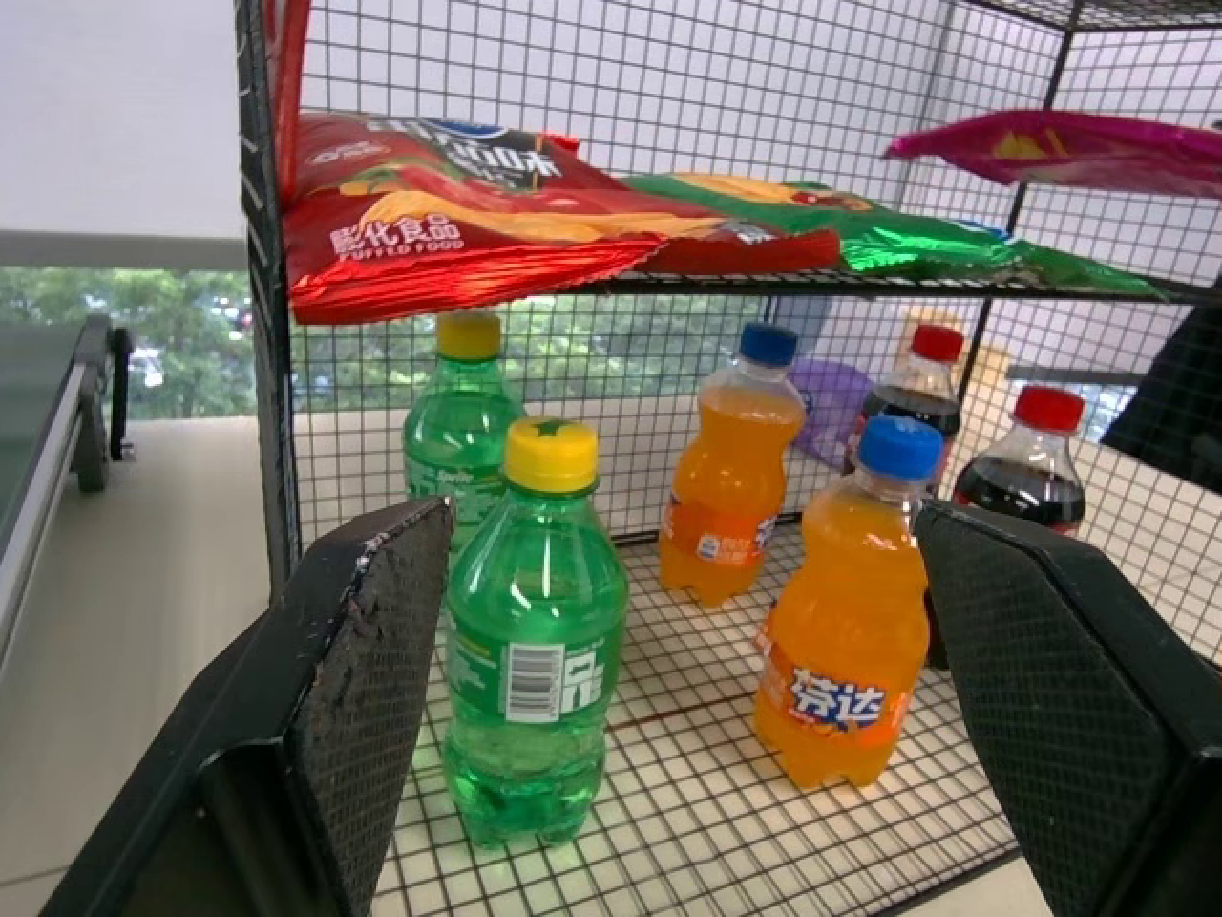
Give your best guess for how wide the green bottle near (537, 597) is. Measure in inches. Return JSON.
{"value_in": 2.2}
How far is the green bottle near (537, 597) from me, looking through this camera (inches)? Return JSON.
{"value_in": 9.1}
